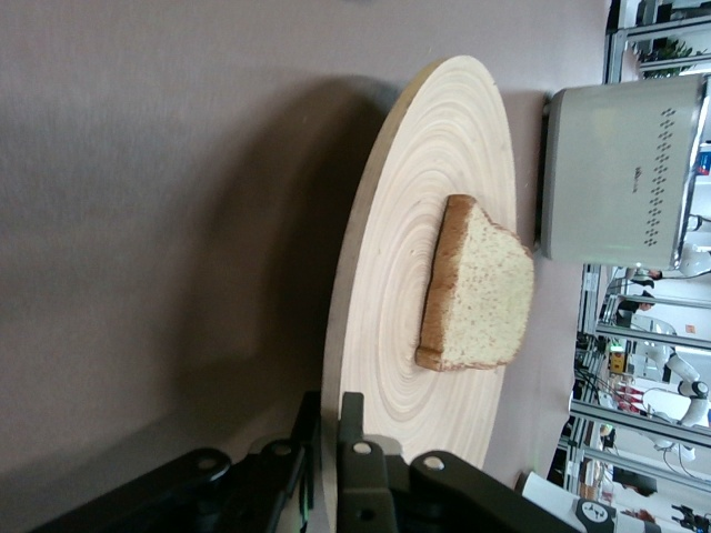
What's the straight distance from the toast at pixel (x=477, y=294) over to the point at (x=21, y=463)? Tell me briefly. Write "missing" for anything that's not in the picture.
Around 25.3 centimeters.
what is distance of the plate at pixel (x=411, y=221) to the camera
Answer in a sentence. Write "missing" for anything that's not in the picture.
I'd say 24.4 centimeters.
